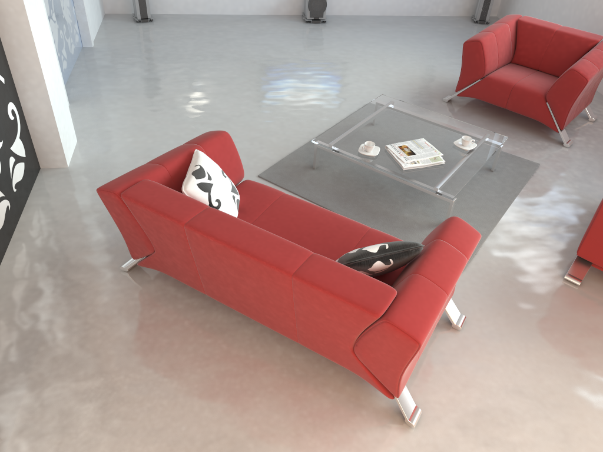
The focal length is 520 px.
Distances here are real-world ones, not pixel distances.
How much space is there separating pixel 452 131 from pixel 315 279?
99.5 inches

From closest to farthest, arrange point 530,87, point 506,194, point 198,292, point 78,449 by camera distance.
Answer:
point 78,449 < point 198,292 < point 506,194 < point 530,87

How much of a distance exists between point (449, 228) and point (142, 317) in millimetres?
1729

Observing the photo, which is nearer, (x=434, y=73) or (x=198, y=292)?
(x=198, y=292)

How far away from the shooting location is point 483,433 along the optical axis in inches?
98.0

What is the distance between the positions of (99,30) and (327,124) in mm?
3408

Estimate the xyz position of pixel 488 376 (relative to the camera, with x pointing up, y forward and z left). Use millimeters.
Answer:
(-793, 2742, -982)

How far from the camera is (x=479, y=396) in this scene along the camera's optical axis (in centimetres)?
265

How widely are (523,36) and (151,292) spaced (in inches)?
171

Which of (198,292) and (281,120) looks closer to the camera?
(198,292)

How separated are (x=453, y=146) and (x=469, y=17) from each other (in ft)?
14.5

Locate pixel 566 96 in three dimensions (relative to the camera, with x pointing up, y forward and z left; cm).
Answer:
(111, 449, -228)

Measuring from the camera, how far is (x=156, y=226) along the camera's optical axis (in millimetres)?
2587

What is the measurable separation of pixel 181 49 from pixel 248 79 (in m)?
1.11

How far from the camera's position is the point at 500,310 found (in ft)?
10.2

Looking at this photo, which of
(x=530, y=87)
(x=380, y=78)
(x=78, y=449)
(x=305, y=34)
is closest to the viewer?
(x=78, y=449)

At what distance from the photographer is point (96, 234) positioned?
11.3 ft

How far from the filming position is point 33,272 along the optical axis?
10.3 ft

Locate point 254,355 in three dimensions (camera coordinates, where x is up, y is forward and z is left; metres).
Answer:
(-0.69, 2.77, 0.25)

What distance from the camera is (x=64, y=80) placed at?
510 centimetres

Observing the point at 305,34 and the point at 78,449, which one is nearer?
the point at 78,449

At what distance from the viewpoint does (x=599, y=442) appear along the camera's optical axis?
249 cm

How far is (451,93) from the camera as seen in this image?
5.47m
